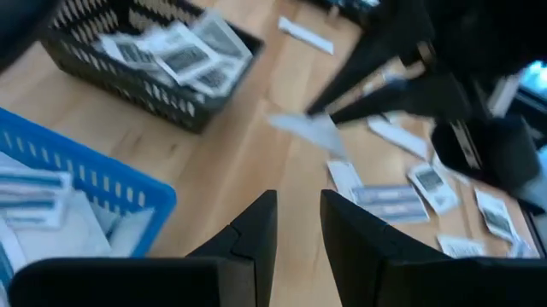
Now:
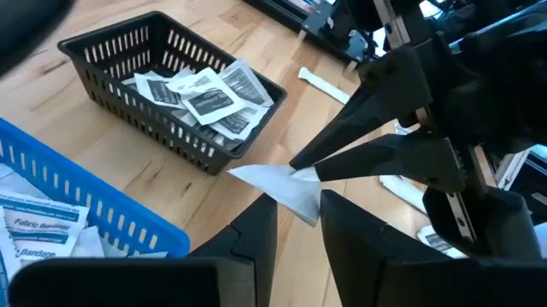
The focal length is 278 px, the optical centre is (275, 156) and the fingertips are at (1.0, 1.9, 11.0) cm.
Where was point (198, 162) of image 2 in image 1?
[181, 123]
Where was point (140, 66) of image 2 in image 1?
[106, 28]
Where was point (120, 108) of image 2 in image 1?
[93, 75]
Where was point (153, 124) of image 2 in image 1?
[129, 88]
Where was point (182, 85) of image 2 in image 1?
[153, 43]
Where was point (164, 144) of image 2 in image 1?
[143, 108]
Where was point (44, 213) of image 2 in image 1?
[26, 183]
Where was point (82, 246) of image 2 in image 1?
[72, 211]
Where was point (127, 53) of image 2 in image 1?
[90, 15]
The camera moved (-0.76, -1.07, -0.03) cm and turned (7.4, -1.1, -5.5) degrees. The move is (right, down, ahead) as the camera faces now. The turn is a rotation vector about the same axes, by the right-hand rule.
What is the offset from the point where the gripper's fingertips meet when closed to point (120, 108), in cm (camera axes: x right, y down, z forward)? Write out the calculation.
Match in image 1: (93, 75)
Lens distortion: small, but the point shifts too little to triangulate reliably
Estimated depth ~ 22.5 cm
Right of the camera = (x - centre x) * depth / focal length = (120 - 275) * 22.5 / 278 = -12.5 cm
Down from the camera = (y - centre y) * depth / focal length = (108 - 156) * 22.5 / 278 = -3.9 cm
From the fingertips = (right, down, depth) - fingertips = (-12.5, -3.9, 22.5) - (1.0, 1.9, 11.0) = (-13.5, -5.8, 11.5) cm
Between the fingers? no
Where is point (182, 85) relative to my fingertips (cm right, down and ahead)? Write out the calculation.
Match in image 1: (153, 43)
Lens distortion: small, but the point shifts too little to triangulate reliably
Estimated depth ~ 24.9 cm
Right of the camera = (x - centre x) * depth / focal length = (182 - 275) * 24.9 / 278 = -8.3 cm
Down from the camera = (y - centre y) * depth / focal length = (85 - 156) * 24.9 / 278 = -6.4 cm
From the fingertips = (right, down, depth) - fingertips = (-8.3, -6.4, 24.9) - (1.0, 1.9, 11.0) = (-9.3, -8.3, 13.9) cm
Between the fingers? no
